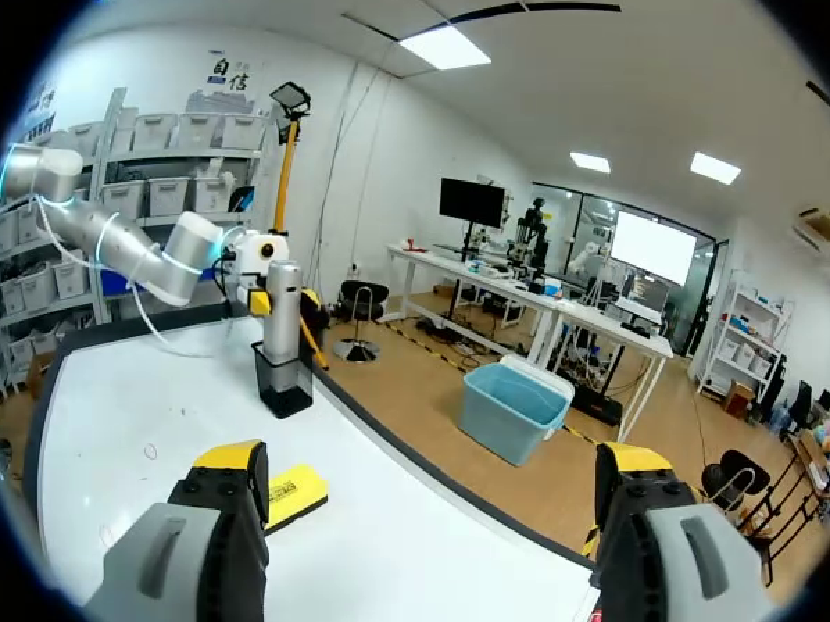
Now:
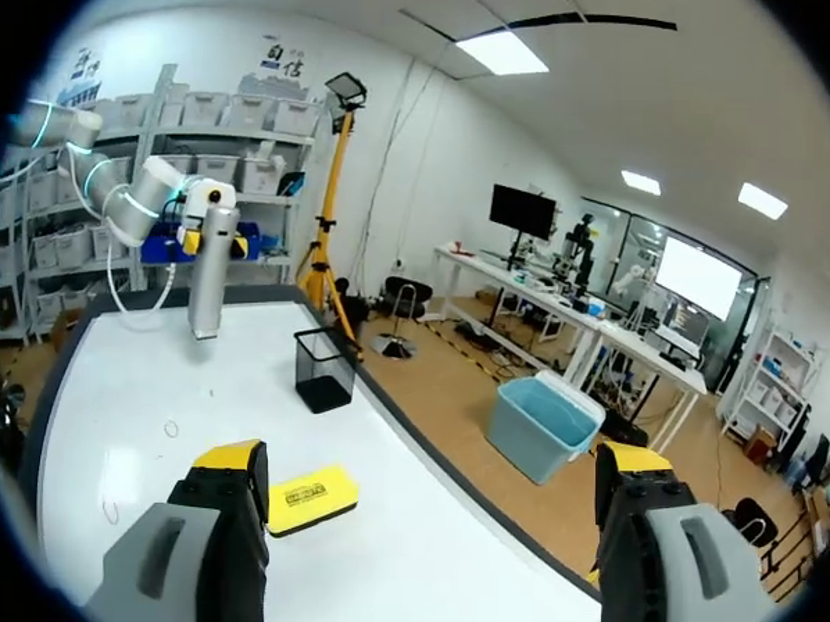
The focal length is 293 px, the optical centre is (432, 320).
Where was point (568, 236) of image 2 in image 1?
[520, 222]
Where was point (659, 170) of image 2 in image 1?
[607, 149]
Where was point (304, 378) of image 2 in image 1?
[266, 386]
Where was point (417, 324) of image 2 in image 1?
[377, 325]
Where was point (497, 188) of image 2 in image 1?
[445, 181]
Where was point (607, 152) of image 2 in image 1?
[553, 136]
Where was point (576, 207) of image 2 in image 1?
[526, 192]
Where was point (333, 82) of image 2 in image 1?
[278, 93]
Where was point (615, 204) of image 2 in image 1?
[566, 186]
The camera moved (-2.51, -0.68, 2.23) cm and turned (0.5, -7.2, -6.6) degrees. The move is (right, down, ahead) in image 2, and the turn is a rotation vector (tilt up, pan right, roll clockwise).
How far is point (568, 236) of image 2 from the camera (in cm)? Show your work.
In image 1: (520, 222)
Lens distortion: too large to triangulate
Depth by eye ≈ 349.3 cm
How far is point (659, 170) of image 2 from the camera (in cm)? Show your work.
In image 1: (607, 149)
Lens distortion: too large to triangulate
Depth by eye ≈ 265.5 cm
